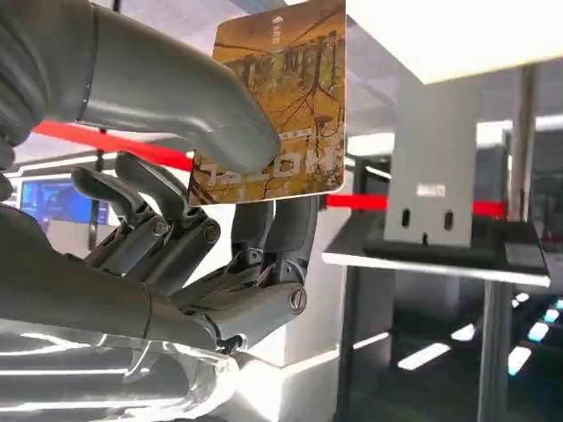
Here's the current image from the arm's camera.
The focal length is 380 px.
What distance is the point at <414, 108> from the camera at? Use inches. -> 41.6 inches
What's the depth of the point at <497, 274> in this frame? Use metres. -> 0.887 metres
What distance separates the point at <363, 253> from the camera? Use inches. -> 39.4 inches
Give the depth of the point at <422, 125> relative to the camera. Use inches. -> 40.9 inches
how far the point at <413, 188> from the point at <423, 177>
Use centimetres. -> 4.0 centimetres
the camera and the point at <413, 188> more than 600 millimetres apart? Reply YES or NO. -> YES
